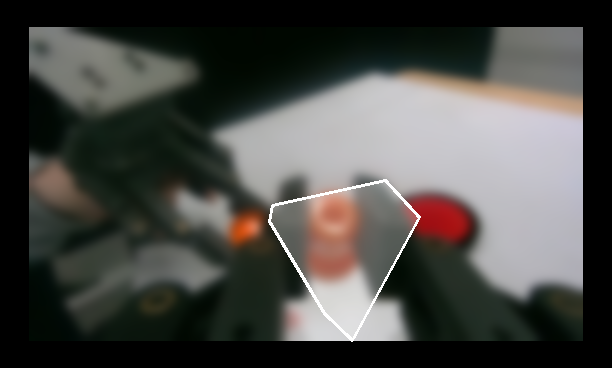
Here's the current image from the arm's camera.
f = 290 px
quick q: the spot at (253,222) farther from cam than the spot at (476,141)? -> No.
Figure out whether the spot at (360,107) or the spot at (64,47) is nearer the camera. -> spot at (64,47)
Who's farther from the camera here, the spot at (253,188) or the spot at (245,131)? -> spot at (245,131)
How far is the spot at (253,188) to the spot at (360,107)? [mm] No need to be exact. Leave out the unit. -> 241
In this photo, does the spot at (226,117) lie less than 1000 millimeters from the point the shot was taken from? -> Yes.
